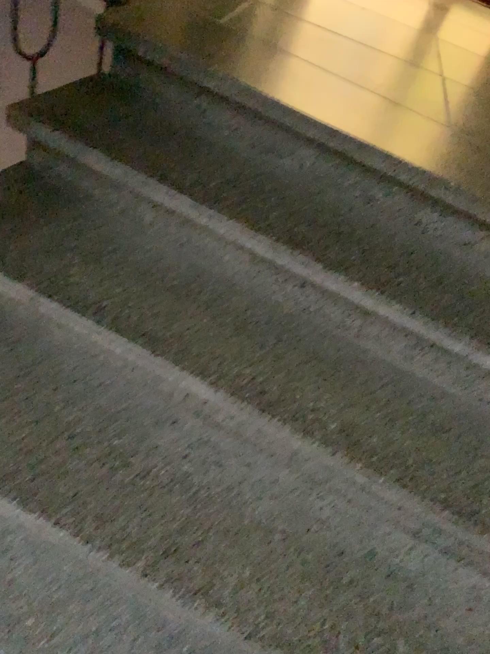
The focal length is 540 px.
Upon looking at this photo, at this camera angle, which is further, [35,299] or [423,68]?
[423,68]

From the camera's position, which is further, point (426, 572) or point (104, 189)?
point (104, 189)

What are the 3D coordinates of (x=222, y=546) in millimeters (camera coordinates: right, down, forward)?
(-40, 411, 986)

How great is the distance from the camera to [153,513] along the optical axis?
39.1 inches

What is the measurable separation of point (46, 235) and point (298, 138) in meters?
0.64

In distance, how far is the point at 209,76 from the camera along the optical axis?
1337 mm

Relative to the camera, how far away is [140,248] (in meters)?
1.27

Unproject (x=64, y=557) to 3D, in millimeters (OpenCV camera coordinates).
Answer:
(-349, 458, 1052)

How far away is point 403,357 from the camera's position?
4.01 feet

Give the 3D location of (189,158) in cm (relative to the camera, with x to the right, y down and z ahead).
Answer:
(-13, -39, 132)

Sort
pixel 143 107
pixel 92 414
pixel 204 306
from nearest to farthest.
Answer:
pixel 92 414 → pixel 204 306 → pixel 143 107

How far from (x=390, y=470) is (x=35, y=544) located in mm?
697

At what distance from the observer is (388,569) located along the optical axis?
3.44 feet

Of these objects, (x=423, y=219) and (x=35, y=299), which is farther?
(x=423, y=219)

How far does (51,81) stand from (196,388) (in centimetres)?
177

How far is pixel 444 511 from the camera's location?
100cm

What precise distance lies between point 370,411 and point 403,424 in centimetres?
7

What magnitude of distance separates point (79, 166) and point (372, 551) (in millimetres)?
1055

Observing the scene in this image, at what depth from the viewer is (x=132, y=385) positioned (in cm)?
119

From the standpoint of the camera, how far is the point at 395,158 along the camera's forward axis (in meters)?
1.28

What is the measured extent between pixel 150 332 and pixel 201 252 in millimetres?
280

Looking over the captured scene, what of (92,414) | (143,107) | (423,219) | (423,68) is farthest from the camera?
(423,68)

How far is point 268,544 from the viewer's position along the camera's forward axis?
1.01 metres
